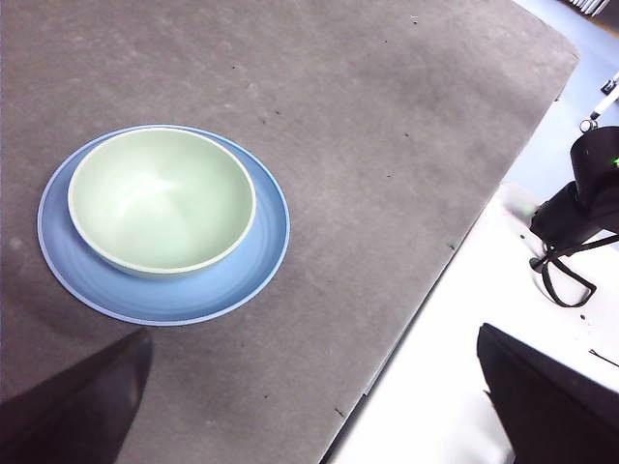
what depth is the spot at (533, 380) at
A rough figure will do. Write numbers in words.
Nine centimetres.
I'd like the distance from the camera to the spot at (103, 166). A rough figure will do. Write numbers in words.
Thirty-six centimetres.
Distance, the spot at (151, 15) to the spot at (178, 66)? A rough figure will do. Write numbers in words.
Nine centimetres.
Is it the case that the spot at (12, 217) is closer to the camera than the spot at (236, 136)?
Yep.
Compute the depth of the spot at (178, 66) in camera coordinates. A rough figure will do. Write numbers in words.
Fifty centimetres.
What is the distance between the camera and the spot at (196, 326)? A rough figure will do. Write numbers in words.
Thirty-six centimetres.
Need depth of the spot at (151, 15) from the camera. A rough figure will do. Write numbers in words.
Fifty-four centimetres.
The spot at (196, 326) is how far from the spot at (12, 217)? A rough figure will do. Write numbers in words.
Eighteen centimetres.
